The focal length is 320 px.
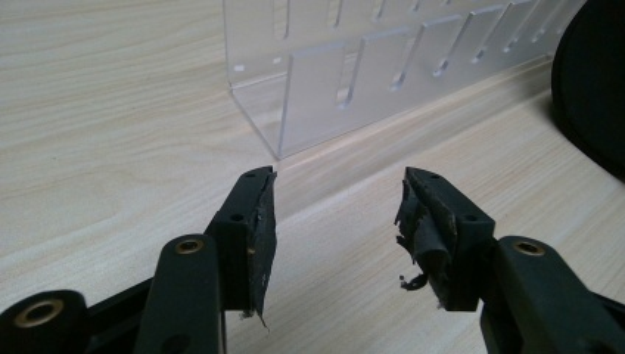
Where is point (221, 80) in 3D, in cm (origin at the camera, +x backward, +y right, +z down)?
(-22.3, -6.4, -6.8)

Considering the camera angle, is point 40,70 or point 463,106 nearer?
point 40,70

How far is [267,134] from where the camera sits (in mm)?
201

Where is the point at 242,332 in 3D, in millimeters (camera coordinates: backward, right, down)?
(-135, -30, 66)

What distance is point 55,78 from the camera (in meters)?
0.200

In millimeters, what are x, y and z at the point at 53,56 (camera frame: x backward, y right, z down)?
(-211, -173, -80)

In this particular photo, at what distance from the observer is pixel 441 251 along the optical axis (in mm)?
76

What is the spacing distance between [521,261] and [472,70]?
0.219m

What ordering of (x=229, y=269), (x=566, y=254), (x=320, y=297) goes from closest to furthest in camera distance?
(x=229, y=269), (x=320, y=297), (x=566, y=254)

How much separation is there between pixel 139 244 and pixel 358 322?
0.108 m

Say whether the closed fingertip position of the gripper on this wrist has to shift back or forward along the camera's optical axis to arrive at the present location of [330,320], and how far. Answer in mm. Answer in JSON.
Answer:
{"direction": "forward", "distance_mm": 30}

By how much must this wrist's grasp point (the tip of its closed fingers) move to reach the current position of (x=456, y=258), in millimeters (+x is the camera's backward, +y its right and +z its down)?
(40, 23, 11)

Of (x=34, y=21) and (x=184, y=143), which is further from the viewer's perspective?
(x=34, y=21)

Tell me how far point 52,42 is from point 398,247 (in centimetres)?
26.5

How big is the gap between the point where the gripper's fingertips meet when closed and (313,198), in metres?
0.066

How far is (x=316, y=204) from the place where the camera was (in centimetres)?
17.7

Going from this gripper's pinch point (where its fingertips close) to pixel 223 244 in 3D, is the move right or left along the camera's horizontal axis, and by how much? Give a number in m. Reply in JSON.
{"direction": "left", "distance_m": 0.030}

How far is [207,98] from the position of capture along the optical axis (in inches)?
8.31

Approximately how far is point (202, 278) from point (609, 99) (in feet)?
0.966

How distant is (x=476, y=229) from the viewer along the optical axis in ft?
0.235

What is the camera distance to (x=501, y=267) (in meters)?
0.064

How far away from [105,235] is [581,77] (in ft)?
1.070

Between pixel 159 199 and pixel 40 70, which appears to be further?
pixel 40 70

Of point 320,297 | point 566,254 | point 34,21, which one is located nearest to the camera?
point 320,297

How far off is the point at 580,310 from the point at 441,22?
0.163m

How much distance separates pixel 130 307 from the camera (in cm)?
6.5

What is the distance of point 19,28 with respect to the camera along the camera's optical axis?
22.1 cm
